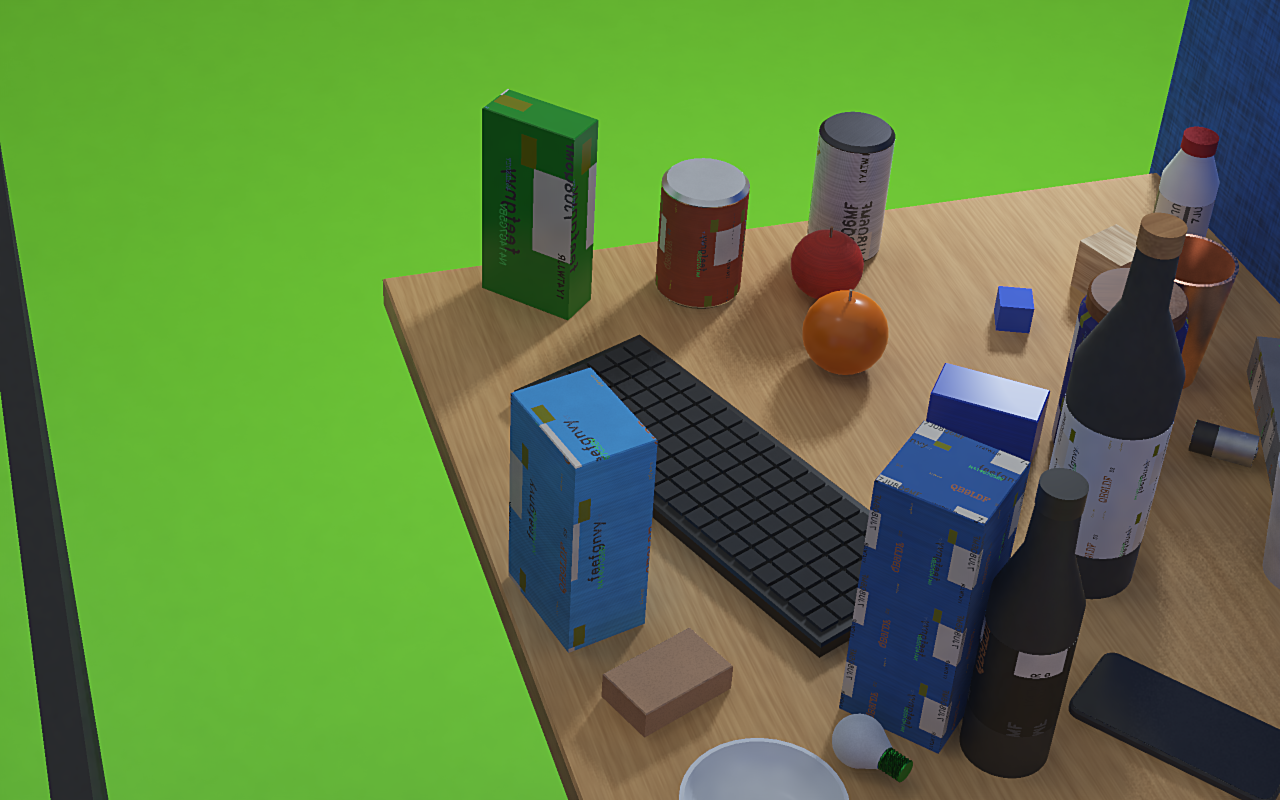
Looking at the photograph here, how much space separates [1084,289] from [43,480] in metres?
0.968

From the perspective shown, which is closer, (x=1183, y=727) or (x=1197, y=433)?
(x=1183, y=727)

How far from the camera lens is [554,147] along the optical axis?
1.652 meters

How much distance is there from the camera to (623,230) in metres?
3.371

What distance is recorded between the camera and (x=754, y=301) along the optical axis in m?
1.784

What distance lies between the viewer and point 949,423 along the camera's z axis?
1.616 metres

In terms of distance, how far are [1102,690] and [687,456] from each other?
14.24 inches

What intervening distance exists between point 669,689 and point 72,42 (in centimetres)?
273.9

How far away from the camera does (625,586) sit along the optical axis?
1430 millimetres

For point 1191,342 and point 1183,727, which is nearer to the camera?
point 1183,727

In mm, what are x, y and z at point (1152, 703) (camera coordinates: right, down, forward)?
(351, 208, 1418)

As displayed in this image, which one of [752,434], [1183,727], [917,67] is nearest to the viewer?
[1183,727]

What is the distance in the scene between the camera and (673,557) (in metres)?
1.522

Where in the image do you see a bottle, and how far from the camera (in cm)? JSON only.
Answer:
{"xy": [1028, 637], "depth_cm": 129.0}

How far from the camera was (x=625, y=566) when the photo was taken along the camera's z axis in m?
1.418

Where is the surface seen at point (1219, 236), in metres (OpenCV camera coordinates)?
(0.531, -0.150, 1.896)

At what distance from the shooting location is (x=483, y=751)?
2473 millimetres

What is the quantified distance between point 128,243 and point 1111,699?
2219mm

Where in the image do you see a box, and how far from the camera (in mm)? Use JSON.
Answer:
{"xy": [538, 203], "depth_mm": 1693}
